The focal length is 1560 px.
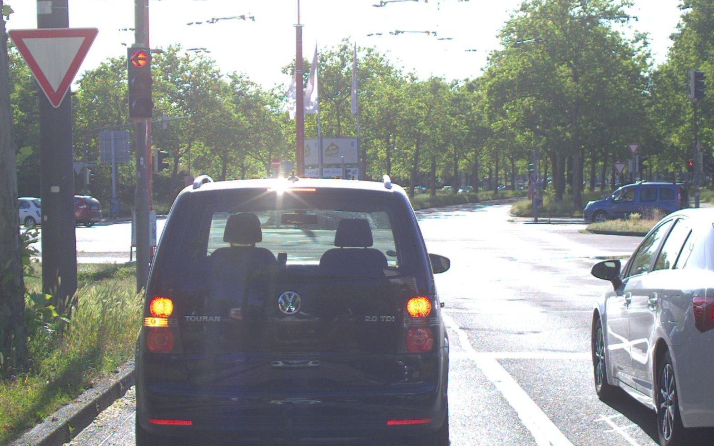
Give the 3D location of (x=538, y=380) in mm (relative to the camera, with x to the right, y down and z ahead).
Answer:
(1517, 1306, 13000)

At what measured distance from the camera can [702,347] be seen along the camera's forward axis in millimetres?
8582

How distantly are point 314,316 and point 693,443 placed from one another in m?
2.44

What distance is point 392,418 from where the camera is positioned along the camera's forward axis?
7.91m

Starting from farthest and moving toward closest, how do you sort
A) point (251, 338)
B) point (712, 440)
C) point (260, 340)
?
point (712, 440)
point (260, 340)
point (251, 338)

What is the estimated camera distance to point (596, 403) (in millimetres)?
11729

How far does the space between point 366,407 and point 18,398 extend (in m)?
3.33

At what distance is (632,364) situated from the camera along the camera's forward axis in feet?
34.8

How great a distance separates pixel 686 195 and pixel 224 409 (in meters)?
56.7

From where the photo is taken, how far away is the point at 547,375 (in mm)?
13393

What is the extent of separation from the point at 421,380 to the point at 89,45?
7417mm

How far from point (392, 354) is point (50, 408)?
10.1 ft

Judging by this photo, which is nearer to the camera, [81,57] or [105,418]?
[105,418]

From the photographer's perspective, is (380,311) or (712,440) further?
(712,440)

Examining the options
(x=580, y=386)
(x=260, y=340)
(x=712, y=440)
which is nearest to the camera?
(x=260, y=340)

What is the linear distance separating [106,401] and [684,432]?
159 inches

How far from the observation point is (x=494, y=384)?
1274cm

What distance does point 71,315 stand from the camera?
1300cm

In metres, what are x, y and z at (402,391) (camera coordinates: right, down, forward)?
(0.24, 0.86, 8.00)

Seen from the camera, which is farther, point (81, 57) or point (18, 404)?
point (81, 57)

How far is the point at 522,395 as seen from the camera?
39.5 feet

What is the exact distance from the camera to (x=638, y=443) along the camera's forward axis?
980 centimetres

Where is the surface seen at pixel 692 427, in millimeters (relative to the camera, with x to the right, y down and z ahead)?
(1865, 1129, 8669)
